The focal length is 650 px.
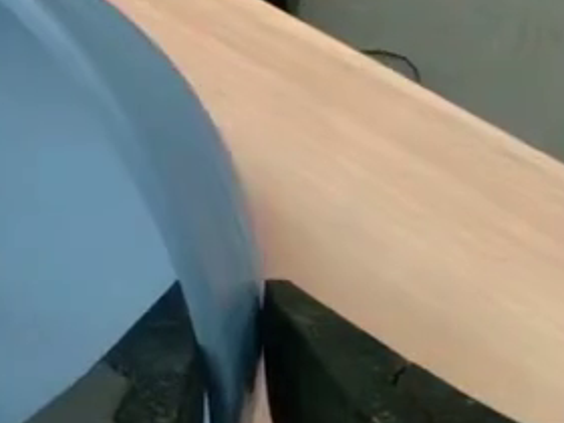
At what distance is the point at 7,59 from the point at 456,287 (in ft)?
0.49

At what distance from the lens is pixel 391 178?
0.22 metres

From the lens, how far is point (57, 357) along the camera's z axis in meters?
0.15

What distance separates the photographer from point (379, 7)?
1209 mm

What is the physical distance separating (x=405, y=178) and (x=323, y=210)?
2.8 cm

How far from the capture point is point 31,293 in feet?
0.50

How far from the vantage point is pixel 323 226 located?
222 millimetres

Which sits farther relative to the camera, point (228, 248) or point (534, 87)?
point (534, 87)

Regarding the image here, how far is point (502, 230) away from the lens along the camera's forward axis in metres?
0.22

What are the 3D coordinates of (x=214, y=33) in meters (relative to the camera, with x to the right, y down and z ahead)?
(-0.025, -0.064, 0.234)

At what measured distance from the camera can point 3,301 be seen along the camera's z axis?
155 mm

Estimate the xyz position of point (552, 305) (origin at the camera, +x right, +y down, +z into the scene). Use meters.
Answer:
(0.079, 0.028, 0.212)

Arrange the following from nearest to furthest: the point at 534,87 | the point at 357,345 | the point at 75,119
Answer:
the point at 357,345, the point at 75,119, the point at 534,87

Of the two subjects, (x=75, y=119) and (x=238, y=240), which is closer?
(x=238, y=240)

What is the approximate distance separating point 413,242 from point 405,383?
0.491ft

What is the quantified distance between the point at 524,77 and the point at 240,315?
3.840ft

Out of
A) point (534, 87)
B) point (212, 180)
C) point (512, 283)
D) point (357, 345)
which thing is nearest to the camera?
point (357, 345)

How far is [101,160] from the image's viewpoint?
0.14 m

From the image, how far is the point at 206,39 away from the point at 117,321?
0.12 meters

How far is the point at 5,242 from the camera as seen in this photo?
15.2 cm

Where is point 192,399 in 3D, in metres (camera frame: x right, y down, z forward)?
(-0.011, 0.022, 0.076)

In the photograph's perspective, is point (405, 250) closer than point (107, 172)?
No

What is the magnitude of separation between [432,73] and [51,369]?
1.11 m
